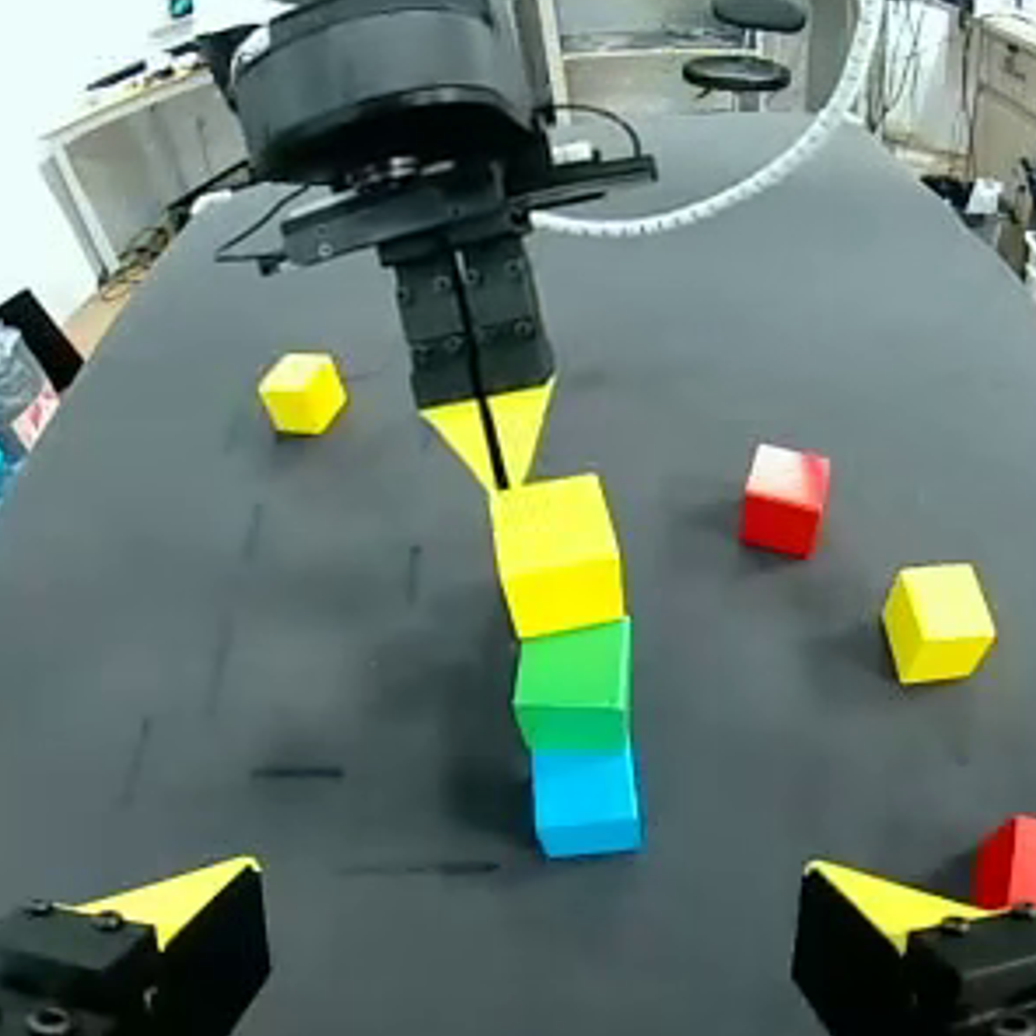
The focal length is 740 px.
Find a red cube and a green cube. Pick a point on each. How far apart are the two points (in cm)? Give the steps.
Red cube: at (785, 498), depth ≈ 26.0 cm
Green cube: at (575, 677), depth ≈ 19.5 cm
Offset in the image plane ≈ 10.1 cm
Depth offset = 26.0 − 19.5 = 6.5 cm
Total distance = √(offset in the image plane² + depth offset²) = √(10.1² + 6.5²) = 12.0 cm
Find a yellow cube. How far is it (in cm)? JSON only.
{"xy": [939, 631], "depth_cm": 21.8}
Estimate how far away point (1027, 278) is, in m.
1.425
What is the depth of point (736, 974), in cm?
19.6
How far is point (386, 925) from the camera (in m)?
0.220
